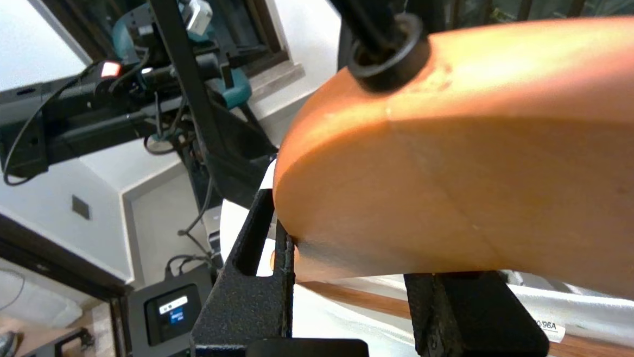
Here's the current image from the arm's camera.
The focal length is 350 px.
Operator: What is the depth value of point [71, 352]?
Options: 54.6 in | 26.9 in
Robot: 54.6 in
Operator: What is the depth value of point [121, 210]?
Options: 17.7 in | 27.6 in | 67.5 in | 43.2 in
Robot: 67.5 in
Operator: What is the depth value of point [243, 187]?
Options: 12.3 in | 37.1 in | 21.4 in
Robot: 12.3 in
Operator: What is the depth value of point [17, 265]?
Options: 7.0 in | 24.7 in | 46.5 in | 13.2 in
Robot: 46.5 in
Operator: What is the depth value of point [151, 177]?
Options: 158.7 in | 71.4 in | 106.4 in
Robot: 71.4 in
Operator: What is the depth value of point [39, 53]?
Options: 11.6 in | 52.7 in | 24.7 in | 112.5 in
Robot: 52.7 in
